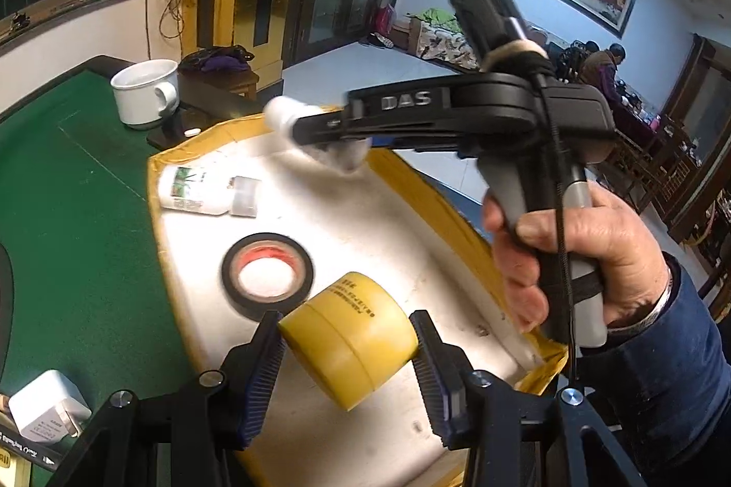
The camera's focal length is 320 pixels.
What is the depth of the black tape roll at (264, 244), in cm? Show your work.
Actual span ≈ 5.6 cm
Edges: (223, 286), (311, 263)
Apparent span = √((311 − 223)² + (286 − 263)²) = 91 px
Distance from the camera = focal length × actual span / apparent span = 320 × 5.6 / 91 = 19.7 cm
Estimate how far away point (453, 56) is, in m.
3.128
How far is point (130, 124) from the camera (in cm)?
29.4
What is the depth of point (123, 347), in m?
0.161
